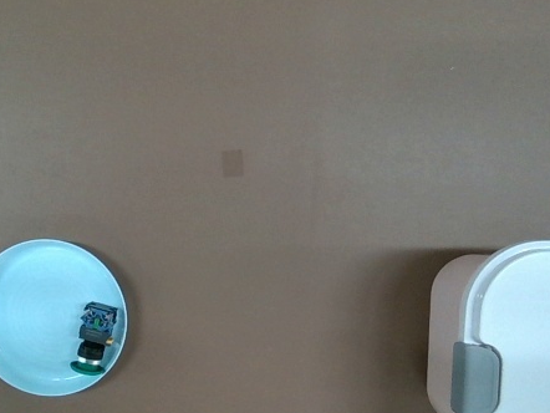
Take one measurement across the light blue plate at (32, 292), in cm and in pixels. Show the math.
True size ≈ 18.2 cm
Edge pixels: (47, 240), (47, 394)
Apparent size = 394 - 240 = 154 px
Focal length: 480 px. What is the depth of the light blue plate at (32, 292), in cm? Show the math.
Depth = focal length × true size / apparent size = 480 × 18.2 / 154 = 56.7 cm
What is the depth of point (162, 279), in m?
0.563
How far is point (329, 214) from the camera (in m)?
0.548
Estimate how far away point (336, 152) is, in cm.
54.1
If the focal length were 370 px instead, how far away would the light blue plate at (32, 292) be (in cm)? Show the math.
Depth = focal length × true size / apparent size = 370 × 18.2 / 154 = 43.7 cm
